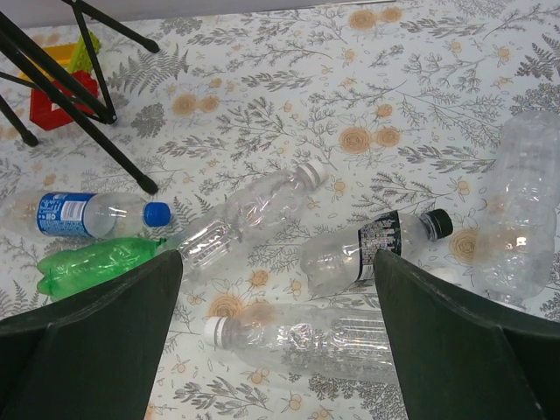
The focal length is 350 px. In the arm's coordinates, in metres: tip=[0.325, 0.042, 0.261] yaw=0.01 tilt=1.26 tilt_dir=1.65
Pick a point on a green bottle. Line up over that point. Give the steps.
Green bottle: pixel (73, 271)
Where the gripper would land: (328, 314)
Offset right in the image ≈ -0.279 m
Offset up in the image ≈ 0.046 m
Image right, in the arm's axes = (cos(yaw), sin(yaw)) = (cos(0.01), sin(0.01)) = (1.000, 0.010)
Image up, in the arm's axes = (-sin(yaw), cos(yaw)) = (-0.010, 1.000)
Move = offset right × image right + offset up × image up = -0.279 × (1.000, 0.010) + 0.046 × (-0.010, 1.000) = (-0.279, 0.043) m
New position = tip + move = (0.325, 0.042) + (-0.279, 0.043) = (0.046, 0.085) m
Distance to move = √((-0.279)² + 0.043²) = 0.282 m
Already lined up (within 0.02 m)? 0.282 ≥ 0.02, so no
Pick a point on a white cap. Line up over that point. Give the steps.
White cap: pixel (318, 172)
Where the gripper would land: (328, 314)
Offset right in the image ≈ -0.001 m
Offset up in the image ≈ 0.156 m
Image right, in the arm's axes = (cos(yaw), sin(yaw)) = (cos(0.01), sin(0.01)) = (1.000, 0.010)
Image up, in the arm's axes = (-sin(yaw), cos(yaw)) = (-0.010, 1.000)
Move = offset right × image right + offset up × image up = -0.001 × (1.000, 0.010) + 0.156 × (-0.010, 1.000) = (-0.003, 0.156) m
New position = tip + move = (0.325, 0.042) + (-0.003, 0.156) = (0.322, 0.198) m
Distance to move = √((-0.003)² + 0.156²) = 0.156 m
Already lined up (within 0.02 m)? 0.156 ≥ 0.02, so no
